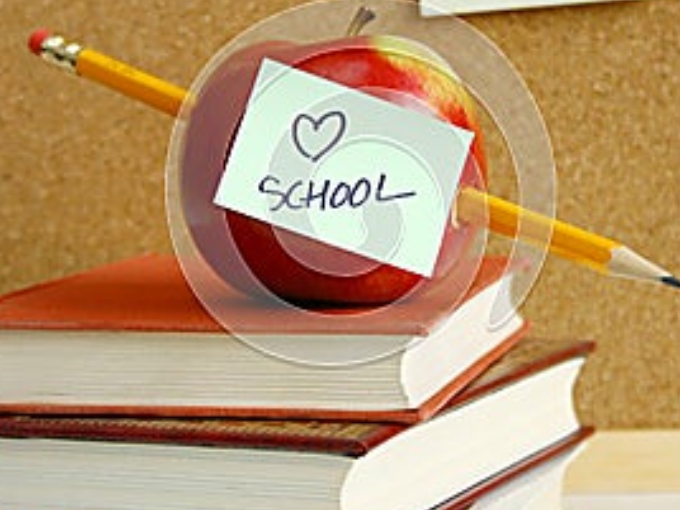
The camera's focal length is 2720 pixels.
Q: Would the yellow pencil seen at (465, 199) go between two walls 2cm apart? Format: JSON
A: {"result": true}
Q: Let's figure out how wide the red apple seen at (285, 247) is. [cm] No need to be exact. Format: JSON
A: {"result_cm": 8}
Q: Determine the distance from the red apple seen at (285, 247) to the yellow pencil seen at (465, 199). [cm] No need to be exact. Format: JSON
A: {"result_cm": 5}
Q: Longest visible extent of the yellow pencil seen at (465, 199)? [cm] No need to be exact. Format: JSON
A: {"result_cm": 18}
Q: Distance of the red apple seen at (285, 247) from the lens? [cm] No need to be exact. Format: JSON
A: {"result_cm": 68}
